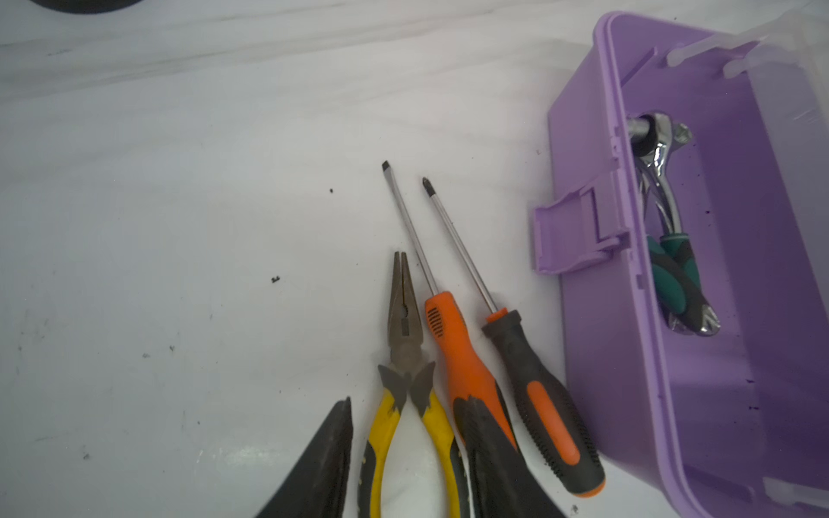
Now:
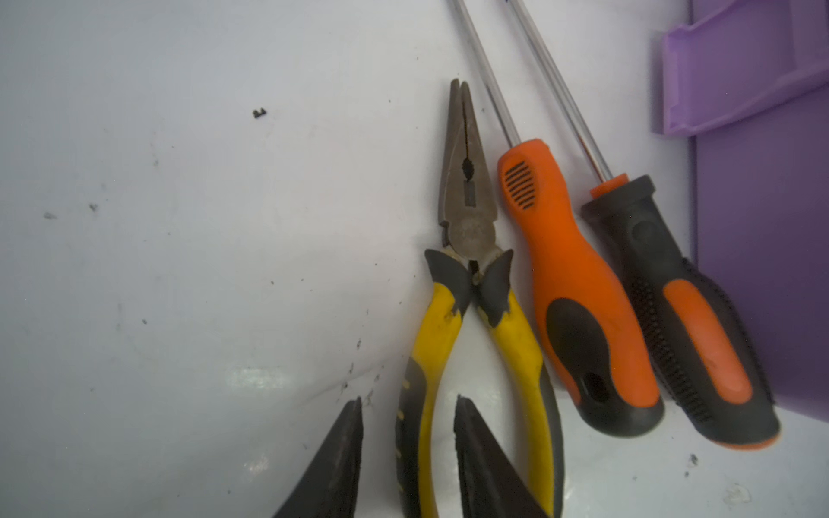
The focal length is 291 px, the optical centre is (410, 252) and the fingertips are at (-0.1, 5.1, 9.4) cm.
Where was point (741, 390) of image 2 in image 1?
[573, 455]
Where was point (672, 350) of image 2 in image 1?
[535, 428]
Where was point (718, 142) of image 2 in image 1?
[574, 279]
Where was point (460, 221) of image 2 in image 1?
[398, 346]
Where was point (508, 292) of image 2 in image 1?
[430, 392]
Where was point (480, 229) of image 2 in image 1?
[411, 351]
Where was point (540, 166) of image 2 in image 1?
[446, 310]
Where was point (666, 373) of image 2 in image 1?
[537, 445]
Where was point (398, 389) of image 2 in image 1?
[359, 464]
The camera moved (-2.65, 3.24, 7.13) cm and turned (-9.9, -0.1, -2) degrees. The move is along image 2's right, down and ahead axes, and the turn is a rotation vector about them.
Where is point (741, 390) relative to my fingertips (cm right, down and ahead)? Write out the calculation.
In image 1: (573, 455)
Lens distortion: small
Without the rotation = (573, 455) rotated by (9.9, 0.1, 2) degrees = (552, 393)
Disparity in x = 552 - 741 = -189 px
Pixels from centre = 552 - 410 = 142 px
Depth = (focal length · move right - pixels from centre · move ahead) / disparity = (291 · (-2.65) - 142 · 7.13) / (-189) = (-771.15 - 1012.46) / (-189) = -1783.61 / (-189) = 9.4 cm
Right of the camera ≈ 10.7 cm
Down from the camera ≈ 4.2 cm
Offset = (right, down, depth) - fingertips = (10.7, 4.2, 9.4) - (-0.1, 5.1, 9.4) = (10.8, -0.9, 0.0) cm
Between the fingers? no
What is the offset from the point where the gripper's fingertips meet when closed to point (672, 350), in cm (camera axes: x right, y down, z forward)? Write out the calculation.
In image 1: (535, 428)
Lens distortion: small
Without the rotation = (535, 428) rotated by (9.9, 0.1, 2) degrees = (520, 369)
Disparity in x = 520 - 672 = -152 px
Pixels from centre = 520 - 410 = 110 px
Depth = (focal length · move right - pixels from centre · move ahead) / disparity = (291 · (-2.65) - 110 · 7.13) / (-152) = (-771.15 - 784.3) / (-152) = -1555.45 / (-152) = 10.2 cm
Right of the camera ≈ 9.2 cm
Down from the camera ≈ 3.3 cm
Offset = (right, down, depth) - fingertips = (9.2, 3.3, 10.2) - (-0.1, 5.1, 9.4) = (9.3, -1.8, 0.8) cm
Between the fingers? no
